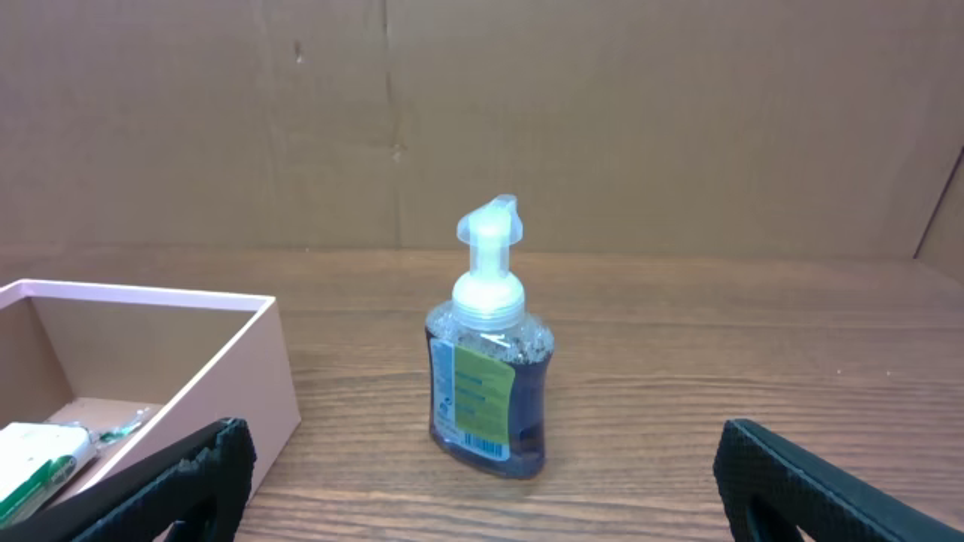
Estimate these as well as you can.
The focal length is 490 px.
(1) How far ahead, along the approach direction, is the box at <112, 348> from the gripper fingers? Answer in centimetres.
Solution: 21.7 cm.
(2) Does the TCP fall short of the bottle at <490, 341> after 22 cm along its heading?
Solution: Nope.
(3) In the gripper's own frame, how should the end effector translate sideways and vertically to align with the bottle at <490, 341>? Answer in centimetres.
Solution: Right: 0.6 cm, then down: 8.0 cm.
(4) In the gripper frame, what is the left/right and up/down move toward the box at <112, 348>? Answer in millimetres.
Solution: Left: 262 mm, then down: 124 mm.
